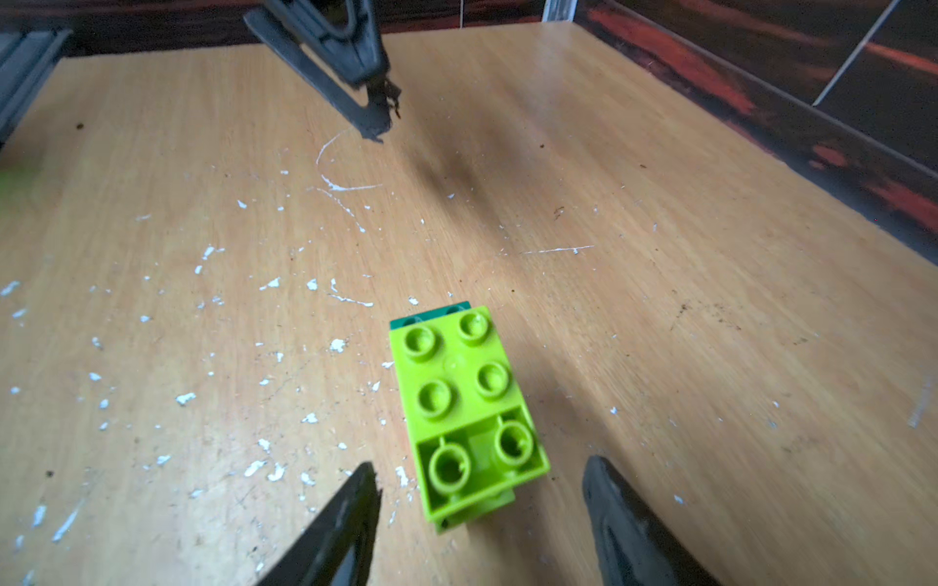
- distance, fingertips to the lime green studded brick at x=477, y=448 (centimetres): 0.9
